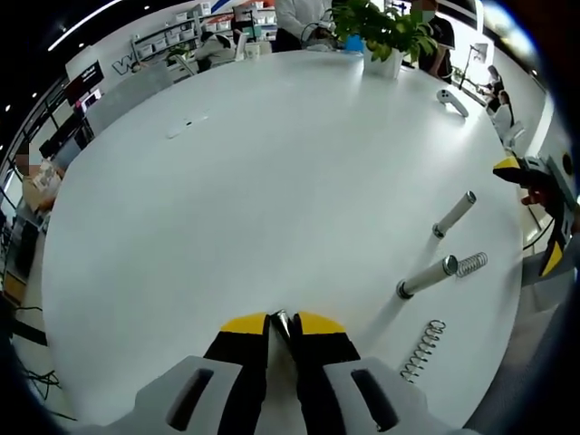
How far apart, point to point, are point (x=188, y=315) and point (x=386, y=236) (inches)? The distance separating point (x=188, y=315) and point (x=386, y=236) is roughly 7.0 inches.
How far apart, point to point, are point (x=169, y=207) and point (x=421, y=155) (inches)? The distance separating point (x=169, y=207) and point (x=421, y=155) is roughly 13.3 inches.
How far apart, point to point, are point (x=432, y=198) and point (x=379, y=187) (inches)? The distance separating point (x=432, y=198) and point (x=379, y=187) is roughly 2.8 inches.
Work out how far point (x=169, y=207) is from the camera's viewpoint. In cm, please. Point (x=169, y=207) is at a depth of 18.4 centimetres.
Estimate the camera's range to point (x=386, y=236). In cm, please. From the lens, point (x=386, y=236) is about 15.2 centimetres away.
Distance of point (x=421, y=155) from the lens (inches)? From the viewpoint of this photo, point (x=421, y=155) is 8.4 inches away.
